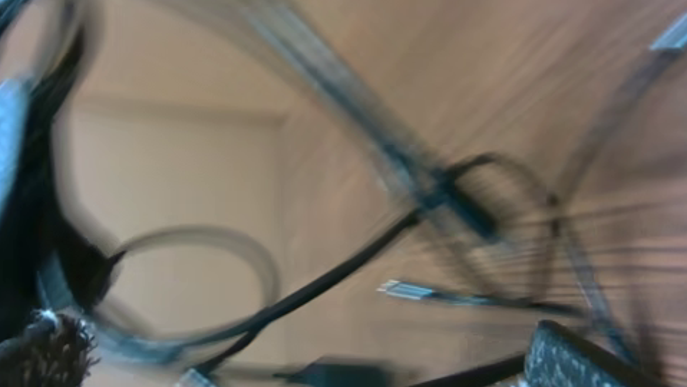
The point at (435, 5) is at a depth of 17.4 inches.
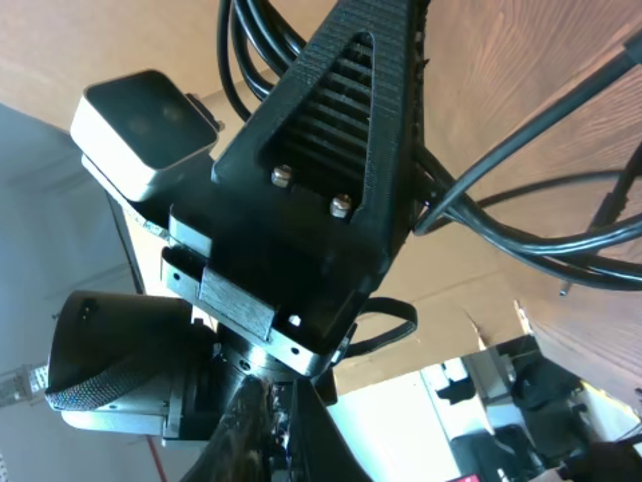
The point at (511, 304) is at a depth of 38.6 inches.
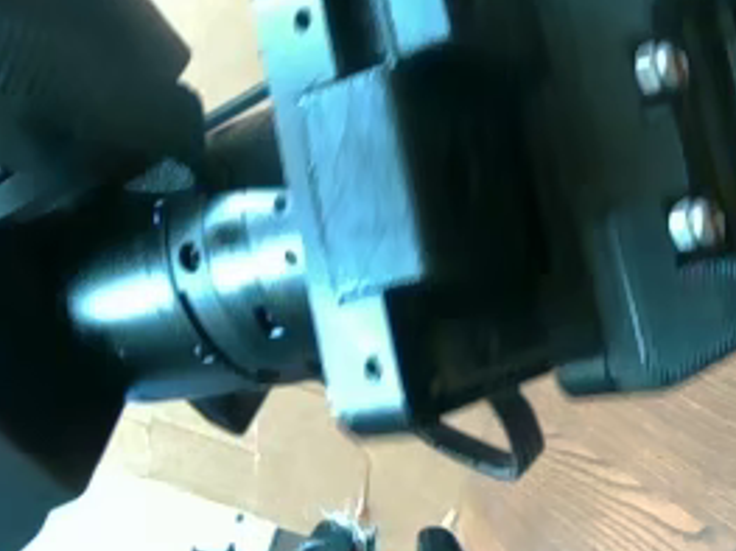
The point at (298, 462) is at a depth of 39.2 inches.
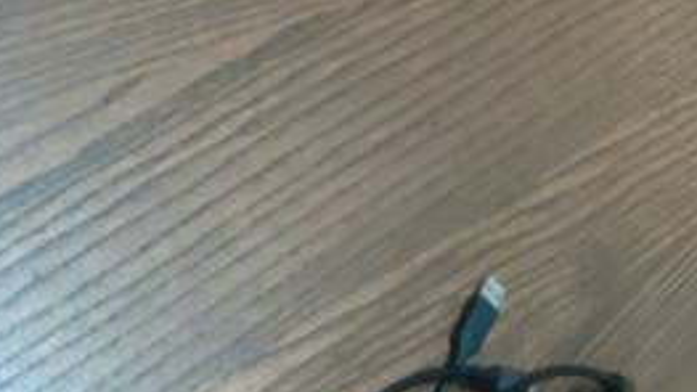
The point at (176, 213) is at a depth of 13.5 inches.
